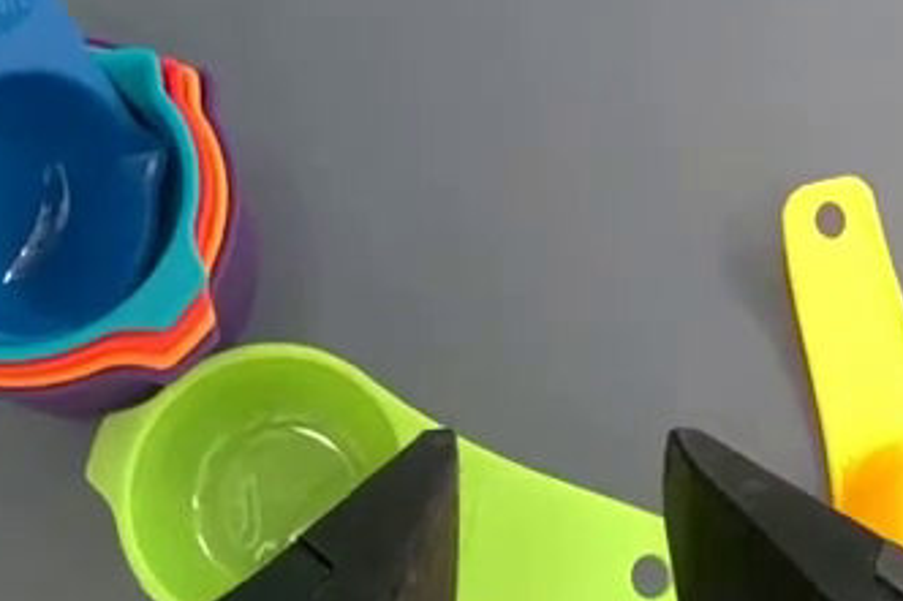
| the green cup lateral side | Left. |
